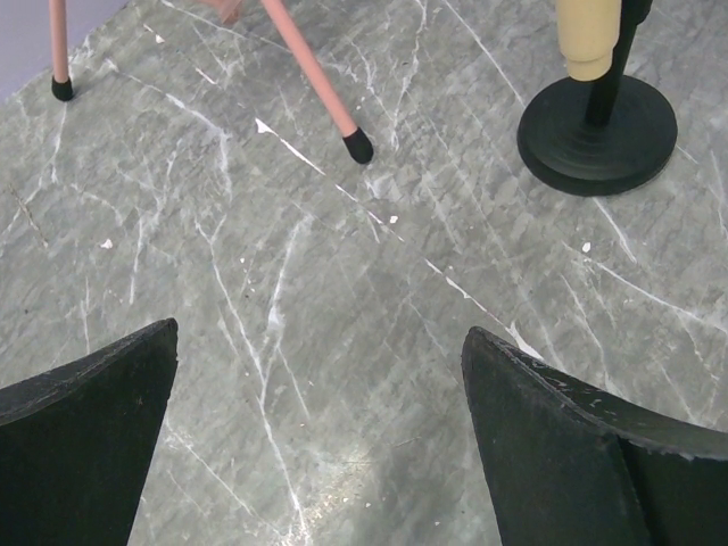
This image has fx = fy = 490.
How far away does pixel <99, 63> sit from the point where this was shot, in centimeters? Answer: 53.4 centimeters
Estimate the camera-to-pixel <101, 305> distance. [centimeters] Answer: 40.8 centimeters
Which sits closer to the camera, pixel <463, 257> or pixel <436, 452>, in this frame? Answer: Pixel <436, 452>
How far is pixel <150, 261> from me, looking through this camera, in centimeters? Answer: 41.8 centimeters
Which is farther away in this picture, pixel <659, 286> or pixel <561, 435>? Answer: Pixel <659, 286>
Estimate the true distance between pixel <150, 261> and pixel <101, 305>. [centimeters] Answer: 5.6 centimeters
